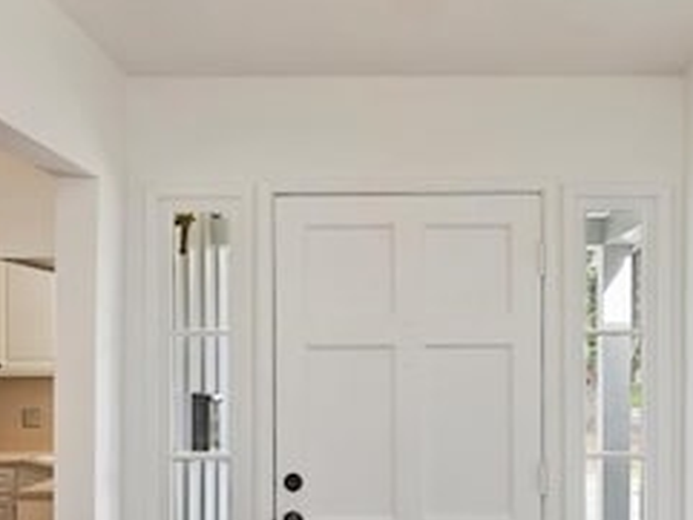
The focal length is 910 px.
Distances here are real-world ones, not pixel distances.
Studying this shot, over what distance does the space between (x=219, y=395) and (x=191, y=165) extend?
0.81 metres

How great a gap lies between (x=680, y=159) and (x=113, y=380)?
2.09 m

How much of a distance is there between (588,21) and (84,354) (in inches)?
72.4

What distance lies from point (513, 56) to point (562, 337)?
949 mm

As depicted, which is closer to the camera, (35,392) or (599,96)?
(599,96)

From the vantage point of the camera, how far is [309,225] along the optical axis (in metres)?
3.26

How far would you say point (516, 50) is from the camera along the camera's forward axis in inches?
117

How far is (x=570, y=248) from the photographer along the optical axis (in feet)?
10.4

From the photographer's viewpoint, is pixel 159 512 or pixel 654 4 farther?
pixel 159 512

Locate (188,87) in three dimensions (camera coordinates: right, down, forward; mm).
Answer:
(-541, -584, 3326)

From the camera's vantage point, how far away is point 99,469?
2.92 metres

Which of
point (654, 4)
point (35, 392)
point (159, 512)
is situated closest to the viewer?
point (654, 4)

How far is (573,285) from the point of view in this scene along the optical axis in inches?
124

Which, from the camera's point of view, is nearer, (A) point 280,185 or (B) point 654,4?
(B) point 654,4

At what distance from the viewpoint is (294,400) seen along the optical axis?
318 cm

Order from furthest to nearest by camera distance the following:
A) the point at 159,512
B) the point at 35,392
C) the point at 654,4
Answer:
1. the point at 35,392
2. the point at 159,512
3. the point at 654,4

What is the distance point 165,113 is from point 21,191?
0.76 m

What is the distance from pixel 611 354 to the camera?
3.17m

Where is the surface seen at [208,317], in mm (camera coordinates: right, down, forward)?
(-485, 215, 3288)

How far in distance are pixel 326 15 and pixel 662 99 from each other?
1.26 metres

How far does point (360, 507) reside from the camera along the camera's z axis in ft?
10.3

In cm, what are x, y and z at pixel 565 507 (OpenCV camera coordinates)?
(77, 87, 307)

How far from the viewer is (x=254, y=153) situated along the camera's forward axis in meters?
3.29
